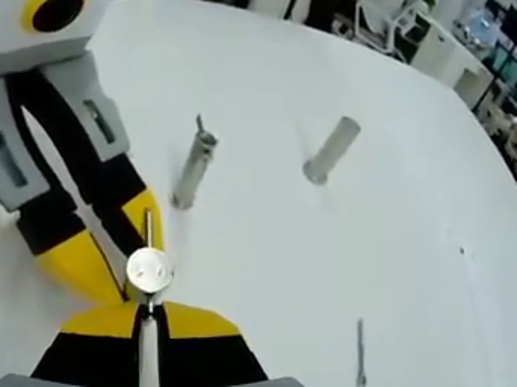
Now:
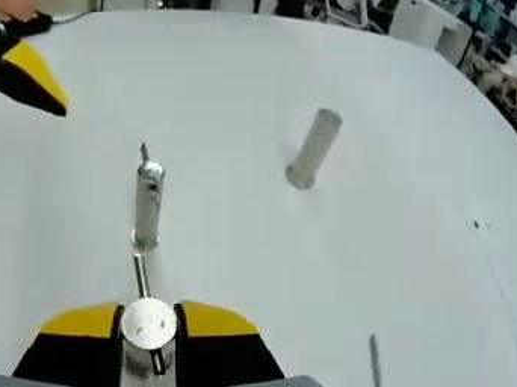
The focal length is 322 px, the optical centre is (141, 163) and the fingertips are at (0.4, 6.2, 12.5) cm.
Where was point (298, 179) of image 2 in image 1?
[313, 174]
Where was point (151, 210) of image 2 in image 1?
[197, 173]
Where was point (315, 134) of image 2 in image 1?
[336, 138]
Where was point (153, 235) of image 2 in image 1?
[190, 196]
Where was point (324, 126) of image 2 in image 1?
[345, 132]
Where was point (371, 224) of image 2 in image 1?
[370, 227]
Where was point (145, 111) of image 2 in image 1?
[184, 88]
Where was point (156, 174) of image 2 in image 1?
[212, 141]
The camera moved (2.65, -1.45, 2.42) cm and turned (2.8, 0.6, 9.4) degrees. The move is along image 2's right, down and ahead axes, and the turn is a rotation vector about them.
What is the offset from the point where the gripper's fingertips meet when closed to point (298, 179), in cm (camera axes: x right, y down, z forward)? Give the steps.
In image 1: (313, 174)
Lens distortion: too large to triangulate
Estimated depth ≈ 22.8 cm
Right of the camera ≈ 12.2 cm
Down from the camera ≈ 1.2 cm
From the fingertips = (right, down, depth) - fingertips = (12.2, 1.2, 22.8) - (0.4, 6.2, 12.5) = (11.8, -5.0, 10.3) cm
Would the fingertips close on that exact spot? no
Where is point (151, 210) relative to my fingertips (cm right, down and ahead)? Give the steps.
In image 1: (197, 173)
Lens distortion: small
Corrected for the turn = (197, 173) rotated by (-2.8, -0.6, -9.4) degrees = (196, 180)
Shift in x = 196 - 151 = 45 px
Pixels from centre = 196 - 141 = 55 px
Depth = (focal length × move right - pixels from centre × move ahead) / shift = (322 × 2.65 - 55 × 2.42) / 45 = (853.3 - 133.1) / 45 = 720.2 / 45 = 16.0 cm
Right of the camera = (x - centre x) × depth / focal length = (151 - 141) × 16.0 / 322 = 0.5 cm
Down from the camera = (y - centre y) × depth / focal length = (210 - 163) × 16.0 / 322 = 2.3 cm
From the fingertips = (right, down, depth) - fingertips = (0.5, 2.3, 16.0) - (0.4, 6.2, 12.5) = (0.1, -3.9, 3.5) cm
Would the fingertips close on that exact spot? no
